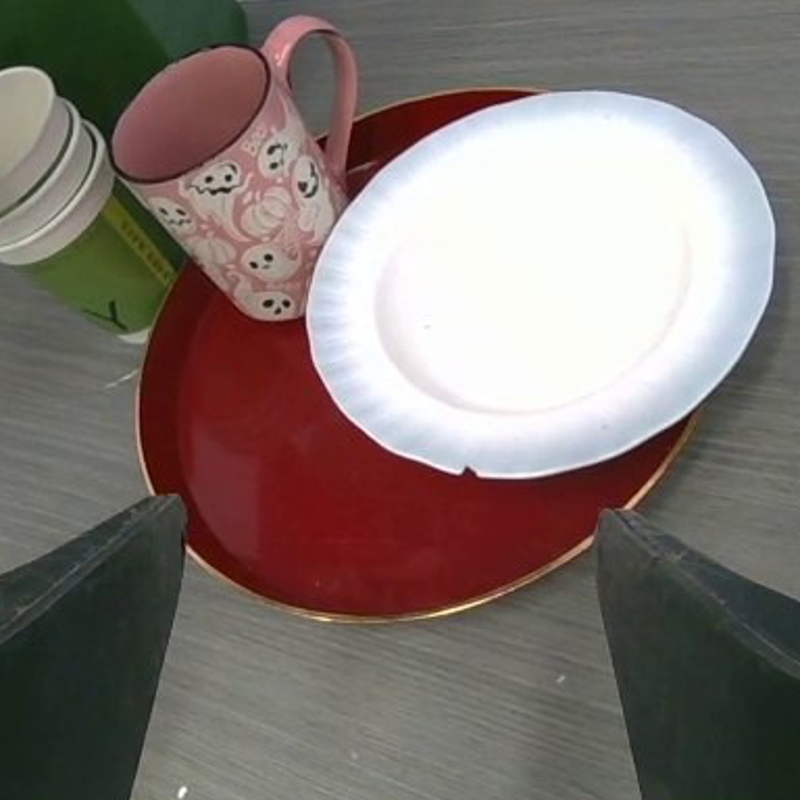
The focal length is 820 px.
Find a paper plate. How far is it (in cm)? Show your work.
Location: (548, 282)
Edge pixels: (329, 392), (757, 178)
Size in the image = sqrt((757 - 329)^2 + (392 - 178)^2) = 479 px
Physical size: about 20.4 cm
Distance from the camera = focal length * physical size / size in the image = 820 * 20.4 / 479 = 34.9 cm
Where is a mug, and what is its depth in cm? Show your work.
Location: (238, 167)
Edge pixels: (186, 56), (334, 223)
Size in the image = sqrt((334 - 186)^2 + (223 - 56)^2) = 223 px
Physical size: about 10.6 cm
Distance from the camera = focal length * physical size / size in the image = 820 * 10.6 / 223 = 39.0 cm
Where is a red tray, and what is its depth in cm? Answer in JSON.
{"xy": [330, 528], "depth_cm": 38.3}
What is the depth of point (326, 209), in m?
0.407
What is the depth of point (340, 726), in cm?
34.3
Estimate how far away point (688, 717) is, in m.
0.103
